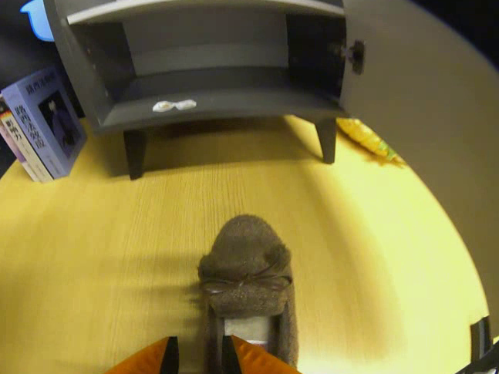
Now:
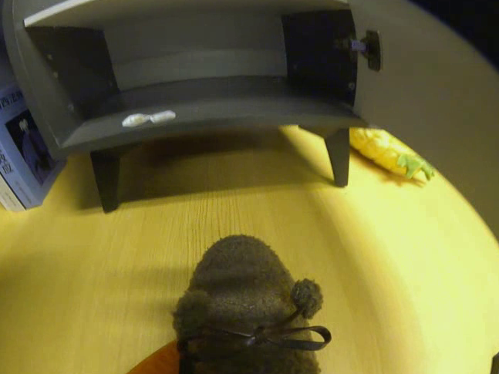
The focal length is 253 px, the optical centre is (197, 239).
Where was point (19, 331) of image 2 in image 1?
[59, 280]
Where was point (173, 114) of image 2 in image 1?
[194, 103]
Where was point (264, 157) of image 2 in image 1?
[265, 136]
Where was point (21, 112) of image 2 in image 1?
[50, 95]
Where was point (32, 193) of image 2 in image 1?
[61, 165]
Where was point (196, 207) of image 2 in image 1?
[209, 177]
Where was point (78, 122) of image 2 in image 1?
[111, 105]
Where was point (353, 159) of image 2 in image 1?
[340, 142]
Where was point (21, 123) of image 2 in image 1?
[50, 104]
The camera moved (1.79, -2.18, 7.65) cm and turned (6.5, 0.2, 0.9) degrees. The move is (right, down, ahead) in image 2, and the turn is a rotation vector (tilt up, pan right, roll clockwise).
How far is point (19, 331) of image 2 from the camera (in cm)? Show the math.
Same point in image 1: (59, 280)
Lens distortion: too large to triangulate
Depth by eye: about 22.9 cm
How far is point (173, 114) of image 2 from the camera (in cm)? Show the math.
Same point in image 1: (194, 103)
Lens distortion: too large to triangulate
Depth by eye: about 24.7 cm
